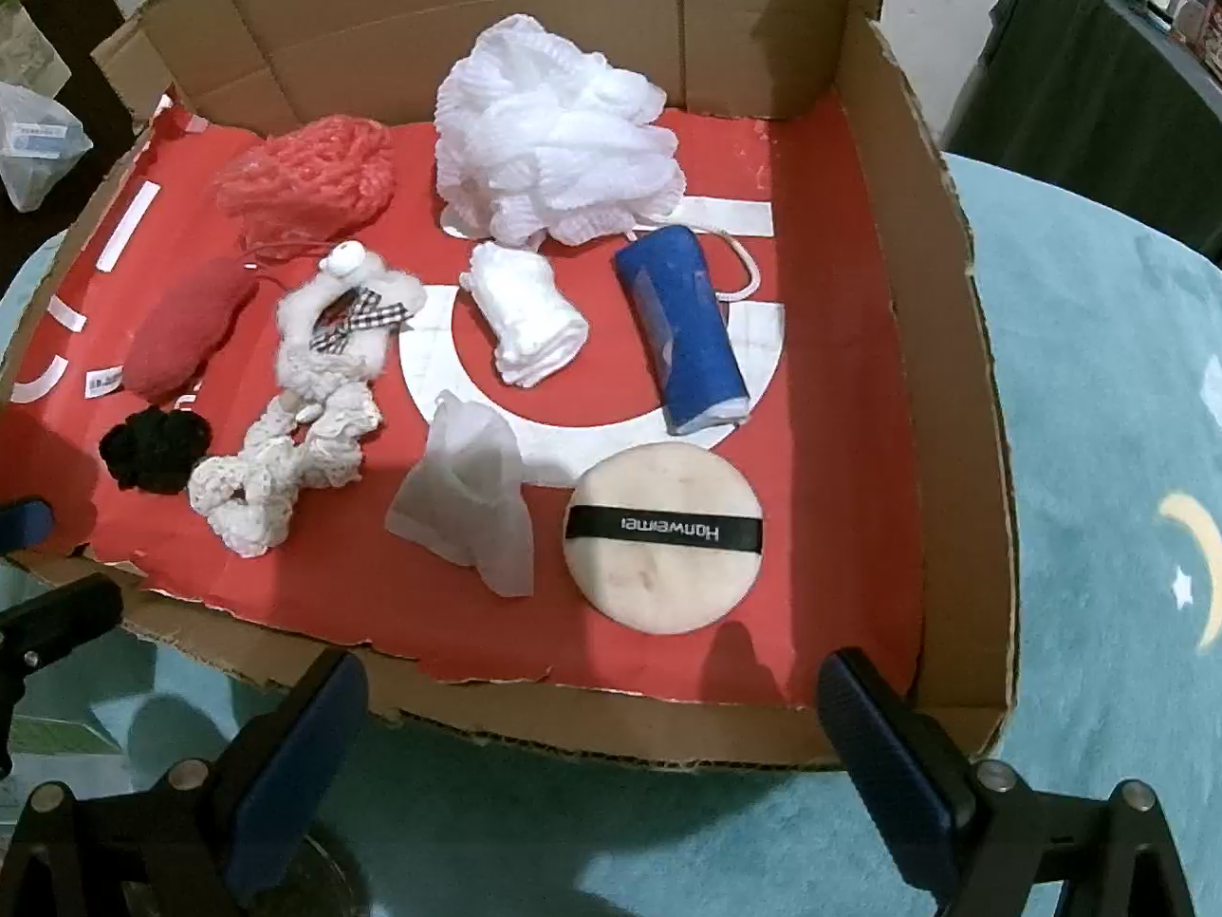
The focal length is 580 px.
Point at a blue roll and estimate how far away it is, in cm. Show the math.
Position in the image: (683, 327)
Edges: (646, 344), (724, 318)
Size in pixels = sqrt((724 - 646)^2 + (344 - 318)^2) = 82 px
Physical size ≈ 2.6 cm
Distance from the camera = focal length * physical size / size in pixels = 580 * 2.6 / 82 = 18.4 cm
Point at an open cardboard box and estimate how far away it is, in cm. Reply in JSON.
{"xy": [957, 364], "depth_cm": 10.9}
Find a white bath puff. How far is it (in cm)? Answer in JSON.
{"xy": [554, 137], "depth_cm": 16.0}
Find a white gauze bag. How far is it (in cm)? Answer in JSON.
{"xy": [470, 492], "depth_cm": 15.2}
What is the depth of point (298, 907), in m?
0.107
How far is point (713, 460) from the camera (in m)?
0.160
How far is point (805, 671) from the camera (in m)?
0.144
